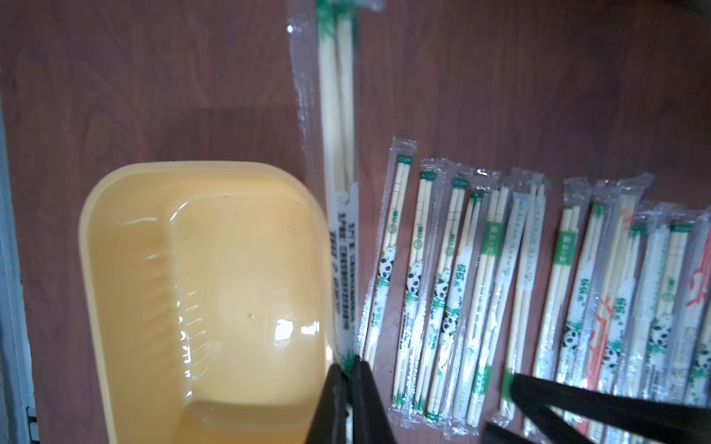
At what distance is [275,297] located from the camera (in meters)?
0.230

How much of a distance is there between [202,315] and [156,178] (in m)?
0.124

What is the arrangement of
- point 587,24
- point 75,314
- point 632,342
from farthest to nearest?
point 75,314
point 632,342
point 587,24

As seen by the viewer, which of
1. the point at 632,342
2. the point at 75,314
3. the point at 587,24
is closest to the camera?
the point at 587,24

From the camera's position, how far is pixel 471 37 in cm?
19.2

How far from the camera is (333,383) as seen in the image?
0.241 ft

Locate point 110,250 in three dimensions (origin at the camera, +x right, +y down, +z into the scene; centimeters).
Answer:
(-17.9, 1.8, 18.5)

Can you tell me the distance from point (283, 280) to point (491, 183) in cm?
19.5

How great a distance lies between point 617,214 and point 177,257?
1.250 feet

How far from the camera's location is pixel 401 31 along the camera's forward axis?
0.194 m

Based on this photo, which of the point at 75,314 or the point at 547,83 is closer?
the point at 547,83

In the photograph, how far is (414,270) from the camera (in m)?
0.216

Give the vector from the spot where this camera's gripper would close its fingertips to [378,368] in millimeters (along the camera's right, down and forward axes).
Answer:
(25, 75, 136)

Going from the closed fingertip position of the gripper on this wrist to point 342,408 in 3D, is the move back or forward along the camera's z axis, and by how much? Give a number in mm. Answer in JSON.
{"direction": "back", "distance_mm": 29}

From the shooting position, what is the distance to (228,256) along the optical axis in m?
0.228

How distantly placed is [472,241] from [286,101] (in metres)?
0.192

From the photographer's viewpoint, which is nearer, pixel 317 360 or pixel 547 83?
pixel 547 83

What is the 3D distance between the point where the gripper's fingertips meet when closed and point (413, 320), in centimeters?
13.9

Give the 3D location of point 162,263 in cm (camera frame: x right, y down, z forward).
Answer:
(-17.2, 3.3, 22.6)

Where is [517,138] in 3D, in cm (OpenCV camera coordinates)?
(13.2, -6.4, 19.9)

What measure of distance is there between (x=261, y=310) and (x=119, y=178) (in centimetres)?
14.3

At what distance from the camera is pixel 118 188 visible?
0.583 ft

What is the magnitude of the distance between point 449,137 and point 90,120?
0.315 m

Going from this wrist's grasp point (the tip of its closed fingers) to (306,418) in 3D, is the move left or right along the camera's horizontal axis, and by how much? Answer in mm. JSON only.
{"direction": "left", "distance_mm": 44}

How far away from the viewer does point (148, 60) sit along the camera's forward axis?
21.3 centimetres

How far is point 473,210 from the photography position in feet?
0.681

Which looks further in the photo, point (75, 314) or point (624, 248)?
point (75, 314)
